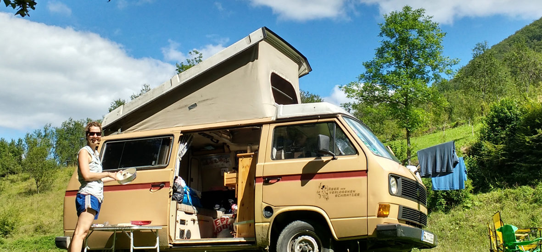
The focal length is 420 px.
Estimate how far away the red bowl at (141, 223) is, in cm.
668.0
